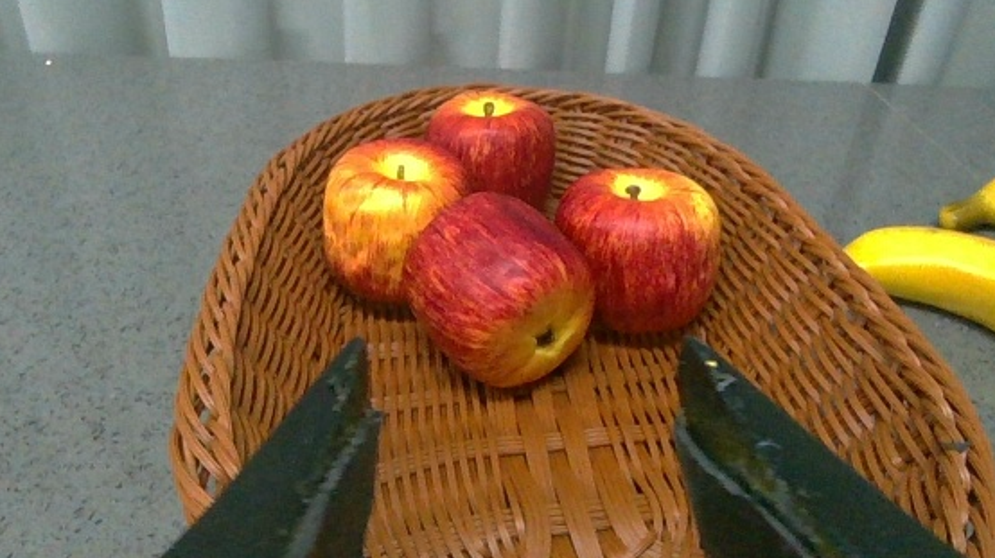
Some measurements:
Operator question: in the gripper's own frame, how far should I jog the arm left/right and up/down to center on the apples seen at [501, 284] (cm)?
1.1 to the right, 8.5 down
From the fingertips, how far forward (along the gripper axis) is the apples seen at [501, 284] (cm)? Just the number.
12.8
